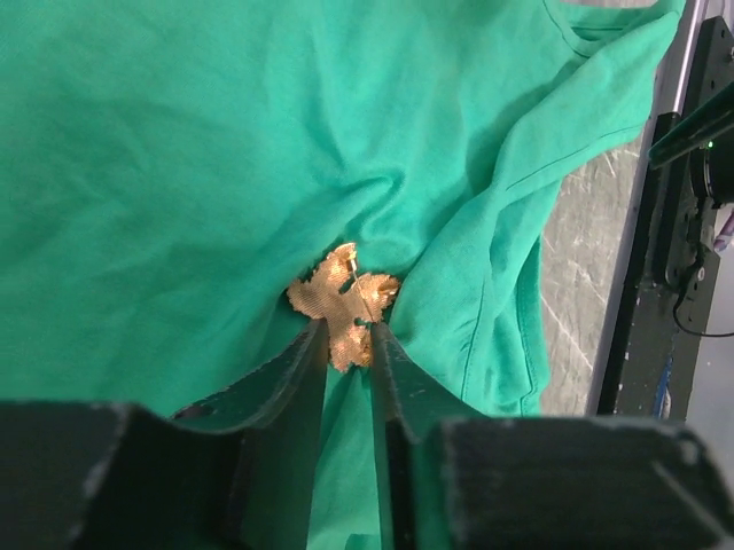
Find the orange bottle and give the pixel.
can't see any orange bottle
